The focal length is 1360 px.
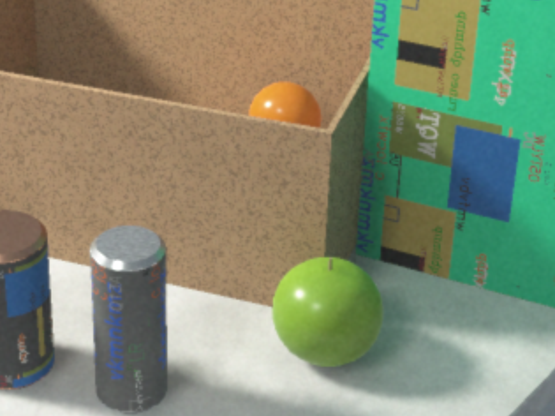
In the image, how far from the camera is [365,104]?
111.9cm

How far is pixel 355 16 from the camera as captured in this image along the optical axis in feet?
4.217

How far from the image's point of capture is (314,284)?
1014 mm

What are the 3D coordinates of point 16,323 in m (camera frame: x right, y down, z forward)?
(-0.188, 0.083, 0.978)

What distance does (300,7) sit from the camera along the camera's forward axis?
1298 millimetres

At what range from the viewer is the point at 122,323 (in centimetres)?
94.9

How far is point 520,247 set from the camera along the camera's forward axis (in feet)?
3.643

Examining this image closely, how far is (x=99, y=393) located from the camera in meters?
0.998

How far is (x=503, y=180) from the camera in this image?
1086 mm

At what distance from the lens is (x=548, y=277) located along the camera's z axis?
1.114 m
